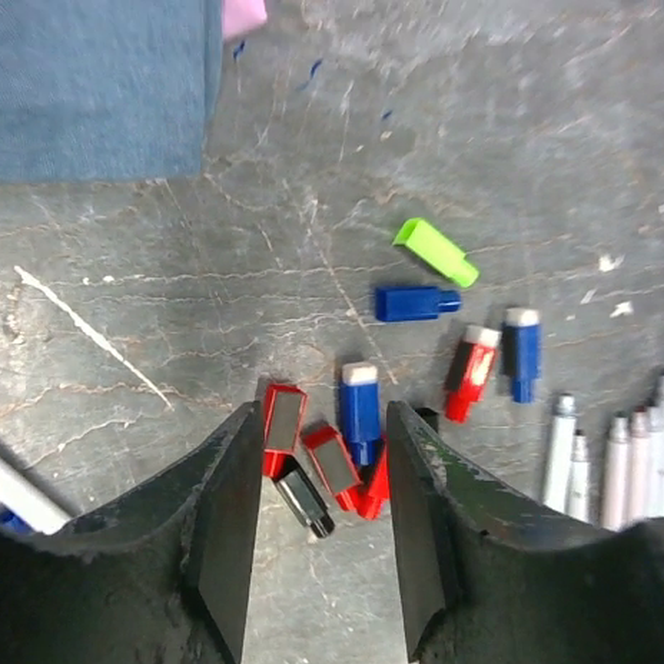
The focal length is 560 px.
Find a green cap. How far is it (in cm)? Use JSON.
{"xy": [420, 236], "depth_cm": 21.0}
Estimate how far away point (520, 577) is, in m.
0.046
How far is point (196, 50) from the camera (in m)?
0.158
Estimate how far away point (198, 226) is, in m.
0.196
